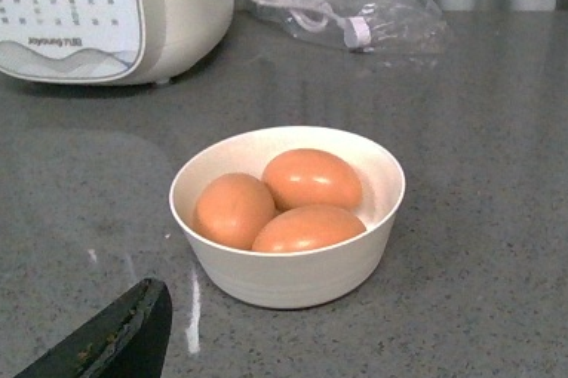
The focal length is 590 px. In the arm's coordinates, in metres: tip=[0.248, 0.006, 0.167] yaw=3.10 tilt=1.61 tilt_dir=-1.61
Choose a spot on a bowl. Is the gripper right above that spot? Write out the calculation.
Bowl: at (288, 272)
Spot straight below the gripper: below the image
Error right in the image ≈ -0.039 m
Error up in the image ≈ 0.127 m
Image right, in the arm's axes = (cos(yaw), sin(yaw)) = (cos(3.10), sin(3.10)) = (-0.999, 0.042)
Image up, in the arm's axes = (-sin(yaw), cos(yaw)) = (-0.042, -0.999)
Move = error right · image right + error up · image up = -0.039 · (-0.999, 0.042) + 0.127 · (-0.042, -0.999) = (0.034, -0.129) m
Goal = tip + move = (0.248, 0.006) + (0.034, -0.129) = (0.282, -0.123) m
Length of the move = √(0.034² + (-0.129)²) = 0.133 m
Lined up (within 0.02 m)? 0.133 ≥ 0.02, so no
